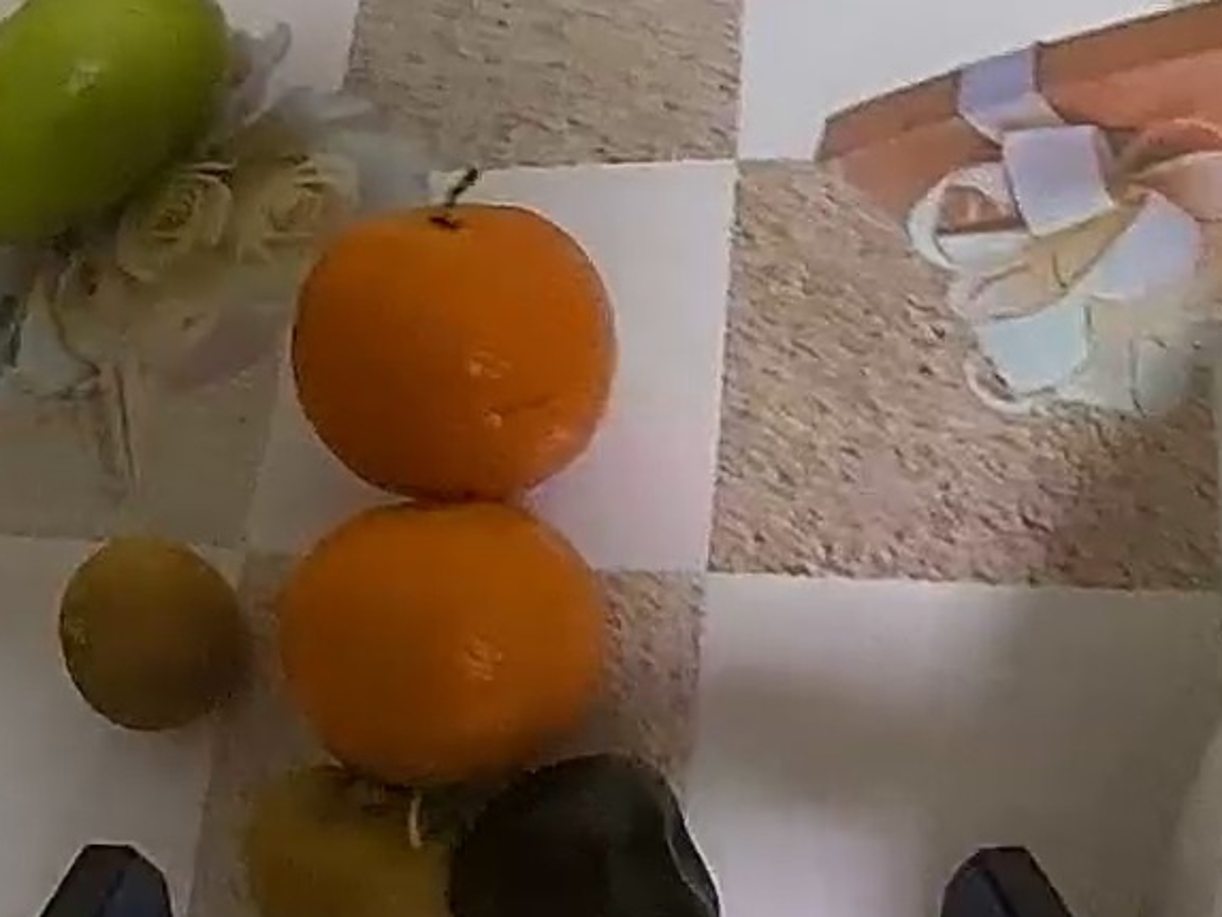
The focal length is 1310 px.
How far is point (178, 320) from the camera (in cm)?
19.7
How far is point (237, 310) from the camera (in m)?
0.195
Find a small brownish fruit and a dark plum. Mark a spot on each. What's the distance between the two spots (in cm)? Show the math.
Small brownish fruit: pixel (154, 636), depth ≈ 15.9 cm
Dark plum: pixel (587, 881), depth ≈ 13.5 cm
Gap across the image ≈ 5.9 cm
Depth gap = 15.9 - 13.5 = 2.4 cm
Total distance = √(gap across the image² + depth gap²) = √(5.9² + 2.4²) = 6.4 cm
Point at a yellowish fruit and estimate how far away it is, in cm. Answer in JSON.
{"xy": [342, 866], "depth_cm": 14.3}
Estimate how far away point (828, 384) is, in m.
0.166
